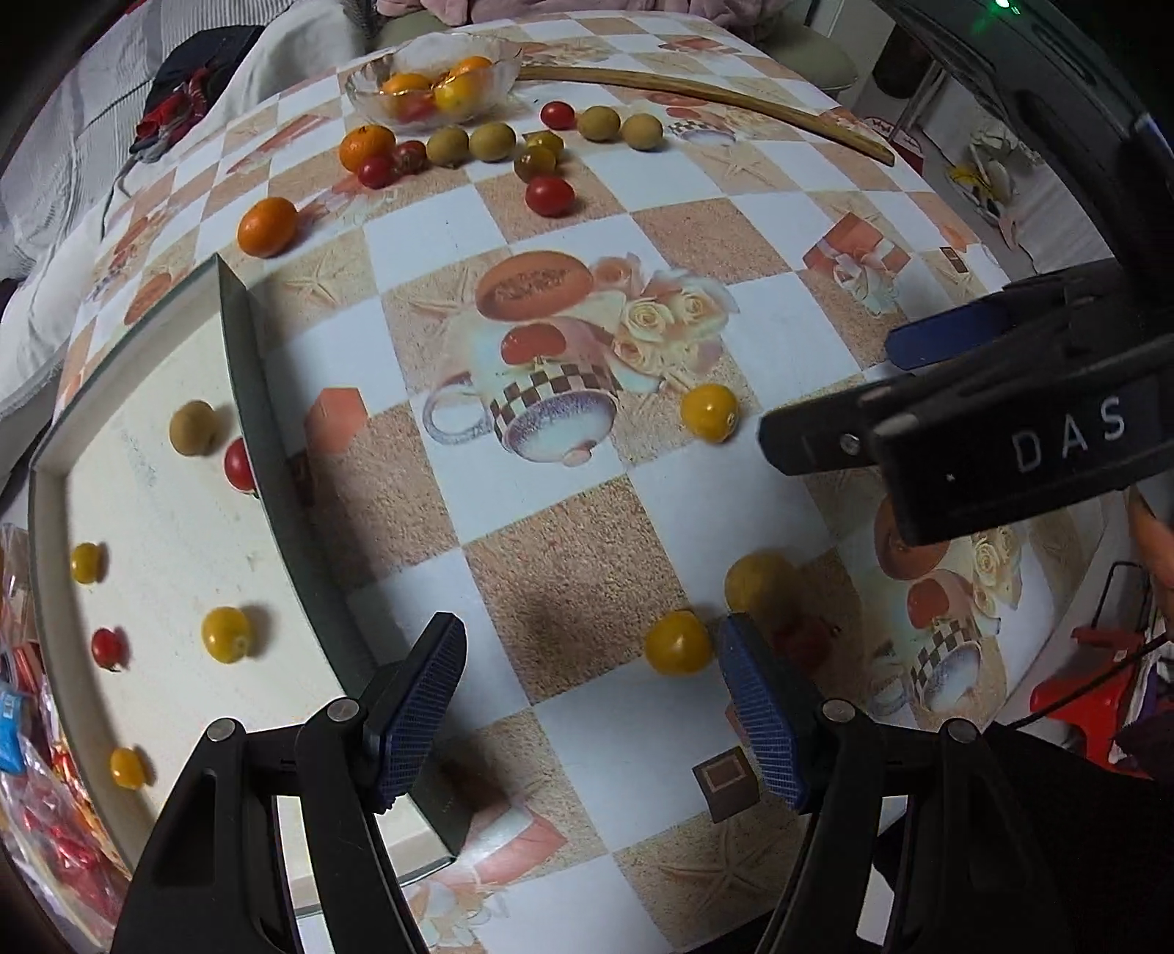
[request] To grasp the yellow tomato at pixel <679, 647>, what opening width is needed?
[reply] approx. 2.1 centimetres
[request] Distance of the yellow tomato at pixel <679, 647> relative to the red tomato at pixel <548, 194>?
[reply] approx. 20.6 centimetres
